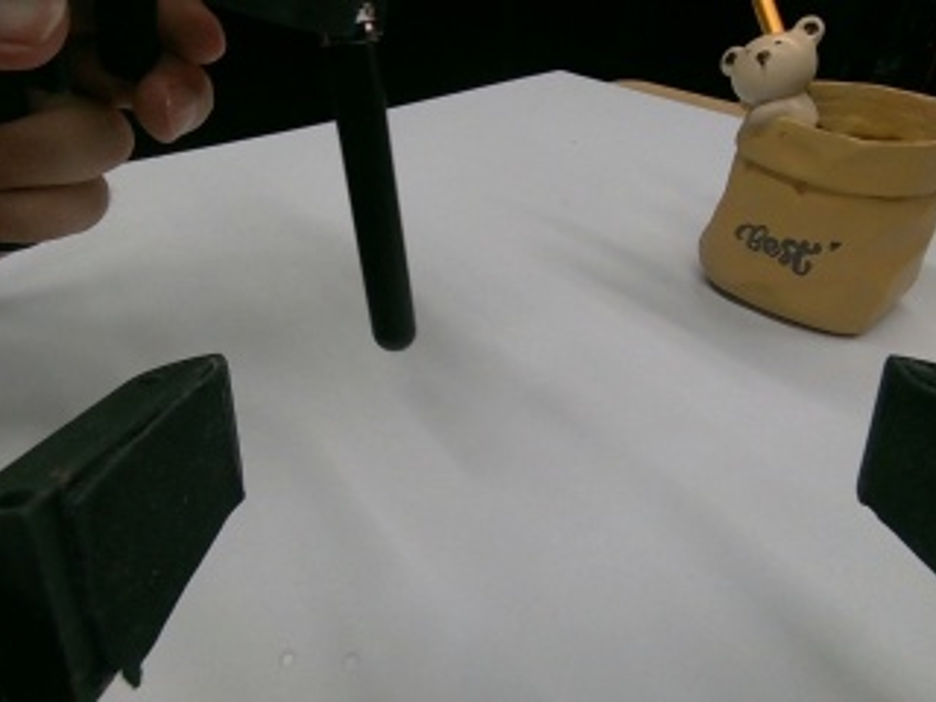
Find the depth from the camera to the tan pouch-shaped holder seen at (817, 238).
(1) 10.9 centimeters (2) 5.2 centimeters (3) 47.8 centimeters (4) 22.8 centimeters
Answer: 4
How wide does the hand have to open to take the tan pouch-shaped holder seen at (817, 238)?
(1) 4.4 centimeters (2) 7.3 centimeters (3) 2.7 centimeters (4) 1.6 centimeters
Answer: 2
